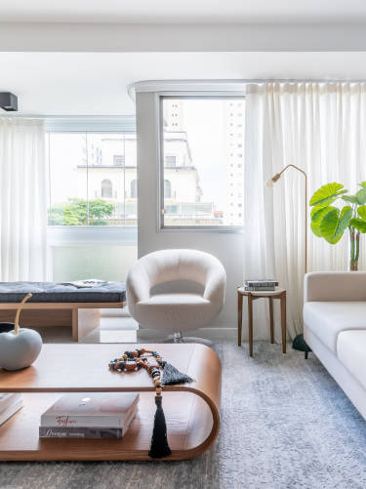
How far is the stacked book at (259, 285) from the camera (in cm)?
346.3
